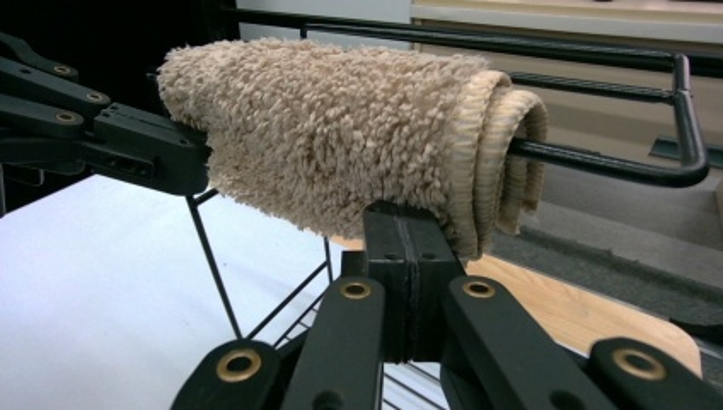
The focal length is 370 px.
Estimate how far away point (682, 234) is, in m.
1.35
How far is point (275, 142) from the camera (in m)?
0.13
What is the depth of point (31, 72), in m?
0.14
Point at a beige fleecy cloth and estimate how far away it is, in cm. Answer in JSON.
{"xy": [345, 128], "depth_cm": 11.5}
